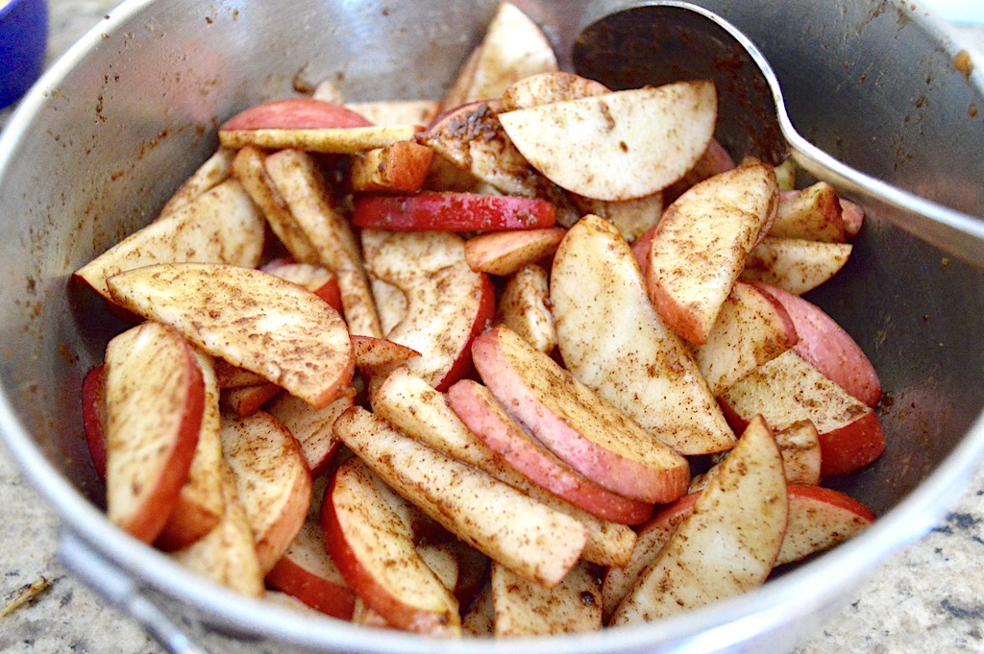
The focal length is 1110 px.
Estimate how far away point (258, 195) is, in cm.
30.7
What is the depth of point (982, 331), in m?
0.253
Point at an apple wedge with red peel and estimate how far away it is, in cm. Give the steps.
Location: (467, 448)
Endpoints: (381, 385), (628, 555)
Size in the image = sqrt((628 - 381)**2 + (555 - 385)**2) = 300 px
Actual size ~ 6.8 cm
Depth = focal length * actual size / size in the image = 1110 * 6.8 / 300 = 25.2 cm
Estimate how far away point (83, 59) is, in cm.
27.7
